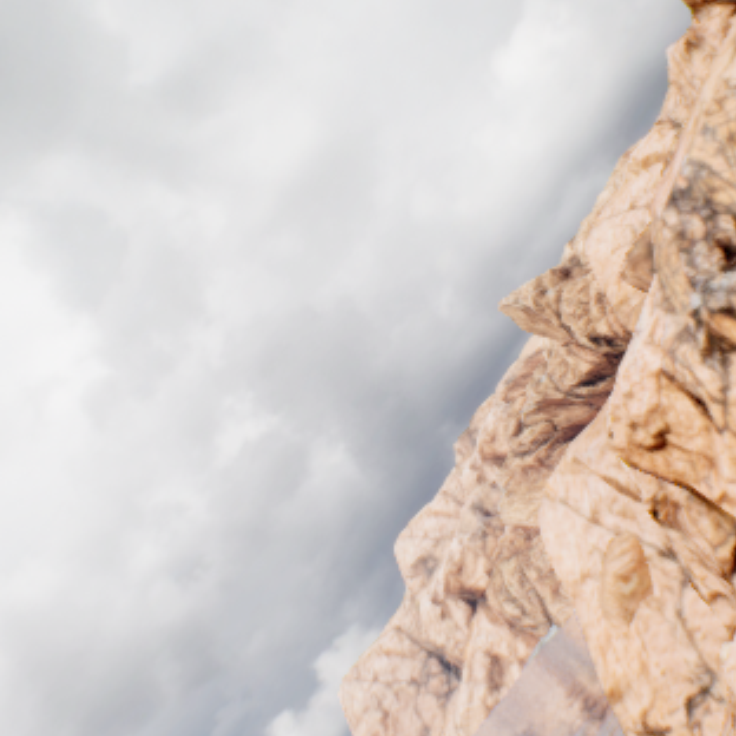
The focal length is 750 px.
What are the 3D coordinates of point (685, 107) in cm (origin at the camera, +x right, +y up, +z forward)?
(2163, 1821, 5133)

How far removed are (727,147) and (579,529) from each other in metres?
35.2

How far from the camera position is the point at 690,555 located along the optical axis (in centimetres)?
3865

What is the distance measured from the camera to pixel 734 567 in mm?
34189

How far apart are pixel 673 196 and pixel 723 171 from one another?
2.14m

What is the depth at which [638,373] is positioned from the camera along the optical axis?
32.5 metres

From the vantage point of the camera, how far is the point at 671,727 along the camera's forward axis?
51.5 metres

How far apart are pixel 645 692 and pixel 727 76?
40986 mm

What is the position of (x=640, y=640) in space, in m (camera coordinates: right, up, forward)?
(17.69, -17.26, 52.66)

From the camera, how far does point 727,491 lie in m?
30.2

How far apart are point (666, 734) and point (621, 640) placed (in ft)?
18.8

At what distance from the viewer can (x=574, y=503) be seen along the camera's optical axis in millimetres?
56117

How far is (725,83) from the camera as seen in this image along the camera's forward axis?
26100mm

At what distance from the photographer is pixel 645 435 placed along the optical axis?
33274mm

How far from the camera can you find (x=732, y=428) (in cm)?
2861

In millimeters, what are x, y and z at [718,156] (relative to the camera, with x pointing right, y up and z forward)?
(12161, 7566, 26398)
